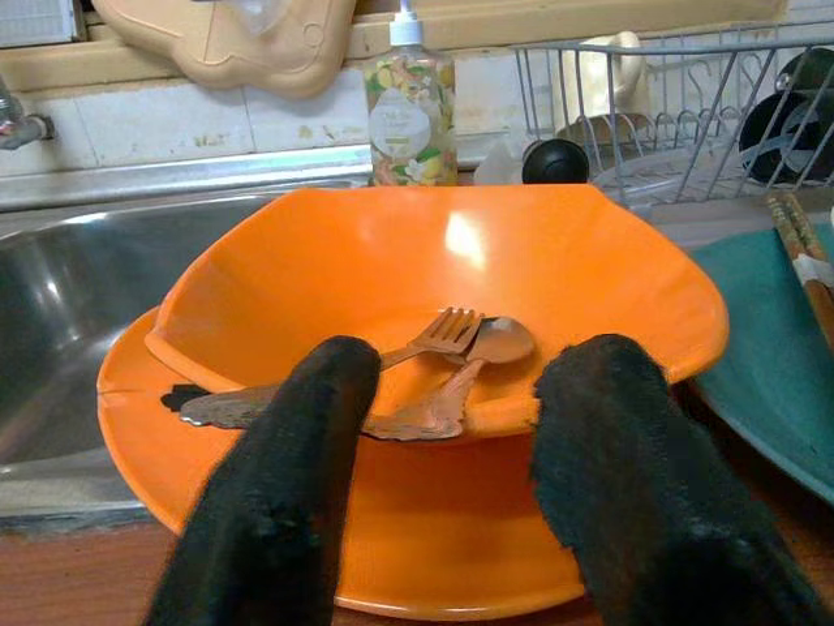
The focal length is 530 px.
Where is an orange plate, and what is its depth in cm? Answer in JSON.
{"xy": [366, 264], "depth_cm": 26.4}
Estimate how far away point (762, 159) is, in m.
0.37
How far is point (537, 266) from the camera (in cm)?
24.7
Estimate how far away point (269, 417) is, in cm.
7.5
